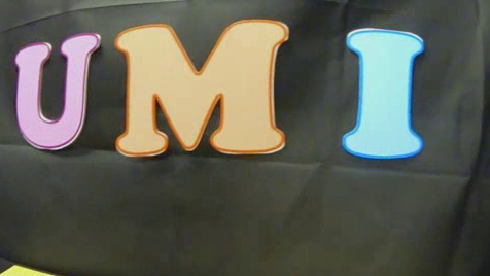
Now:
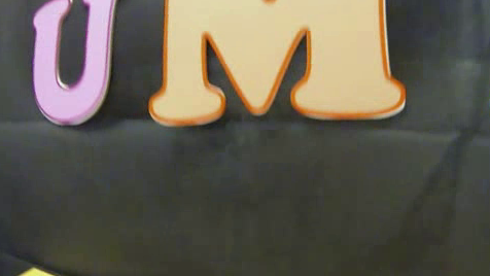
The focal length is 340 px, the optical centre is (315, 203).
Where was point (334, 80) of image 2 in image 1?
[237, 130]
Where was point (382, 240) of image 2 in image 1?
[268, 235]
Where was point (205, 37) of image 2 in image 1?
[154, 97]
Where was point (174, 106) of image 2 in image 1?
[133, 144]
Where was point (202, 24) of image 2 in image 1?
[152, 87]
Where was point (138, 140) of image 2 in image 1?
[104, 165]
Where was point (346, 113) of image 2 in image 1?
[245, 151]
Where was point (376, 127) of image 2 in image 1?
[265, 159]
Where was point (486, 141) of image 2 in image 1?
[340, 168]
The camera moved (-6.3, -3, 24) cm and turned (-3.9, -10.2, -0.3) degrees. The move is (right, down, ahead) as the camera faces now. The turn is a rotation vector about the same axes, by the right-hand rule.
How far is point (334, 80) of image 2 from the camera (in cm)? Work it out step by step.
Match in image 1: (237, 130)
Lens distortion: too large to triangulate
Depth: about 39.5 cm
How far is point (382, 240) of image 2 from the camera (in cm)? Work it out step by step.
Match in image 1: (268, 235)
Lens distortion: too large to triangulate
Depth: about 45.1 cm
